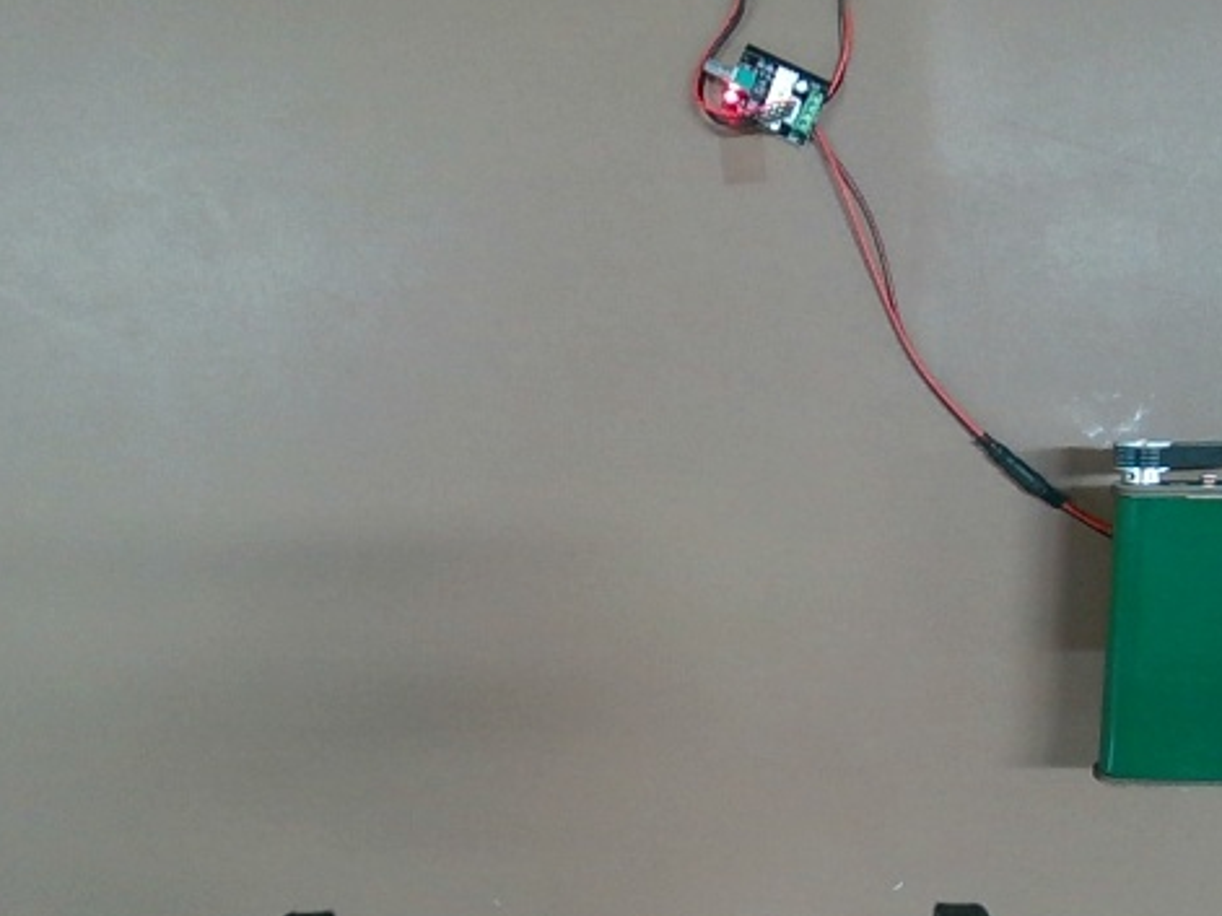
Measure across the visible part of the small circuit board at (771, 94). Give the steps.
Real span ≈ 6.4 cm
Edge pixels: (706, 67), (818, 114)
Span in pixels = √((818 − 706)² + (114 − 67)²) = 121 px
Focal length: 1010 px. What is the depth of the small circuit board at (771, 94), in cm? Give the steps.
Depth = focal length × real span / span in pixels = 1010 × 6.4 / 121 = 53.4 cm
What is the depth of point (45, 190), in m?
0.565
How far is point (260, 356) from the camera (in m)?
0.576
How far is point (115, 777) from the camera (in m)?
0.631
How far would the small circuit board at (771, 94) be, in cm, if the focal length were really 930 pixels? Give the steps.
Depth = focal length × real span / span in pixels = 930 × 6.4 / 121 = 49.2 cm
